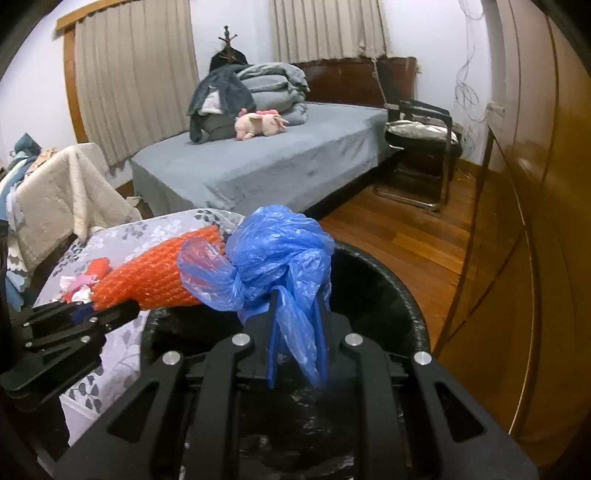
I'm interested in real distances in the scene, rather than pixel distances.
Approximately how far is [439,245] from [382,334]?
0.99 m

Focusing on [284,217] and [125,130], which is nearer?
[284,217]

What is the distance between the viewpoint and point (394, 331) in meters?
0.24

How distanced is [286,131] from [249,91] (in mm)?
414

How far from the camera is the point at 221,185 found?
2.458 feet

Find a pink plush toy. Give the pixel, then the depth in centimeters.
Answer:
[259, 126], 114.3 centimeters

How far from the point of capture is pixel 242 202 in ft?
2.73

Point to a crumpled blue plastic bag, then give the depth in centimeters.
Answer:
(281, 251), 12.1 centimeters

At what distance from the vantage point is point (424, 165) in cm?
160.9

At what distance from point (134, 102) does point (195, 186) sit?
6.930 ft

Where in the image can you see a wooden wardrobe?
[536,222]

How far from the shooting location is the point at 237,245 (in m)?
0.13

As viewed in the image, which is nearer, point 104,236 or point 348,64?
point 104,236

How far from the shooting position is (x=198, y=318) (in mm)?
284

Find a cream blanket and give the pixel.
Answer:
(67, 196)

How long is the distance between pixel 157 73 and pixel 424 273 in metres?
3.02

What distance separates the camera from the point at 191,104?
3.954ft

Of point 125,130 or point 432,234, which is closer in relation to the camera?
point 432,234

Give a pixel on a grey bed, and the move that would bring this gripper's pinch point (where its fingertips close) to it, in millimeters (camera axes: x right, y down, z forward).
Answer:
(277, 159), offset (-79, -381, 767)

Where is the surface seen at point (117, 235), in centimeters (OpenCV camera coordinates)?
(-47.6, -2.0, 46.3)

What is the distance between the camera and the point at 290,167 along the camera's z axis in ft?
3.10

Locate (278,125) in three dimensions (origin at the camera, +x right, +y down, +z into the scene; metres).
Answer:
(-0.100, -0.655, 1.151)

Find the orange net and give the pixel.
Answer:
[155, 277]
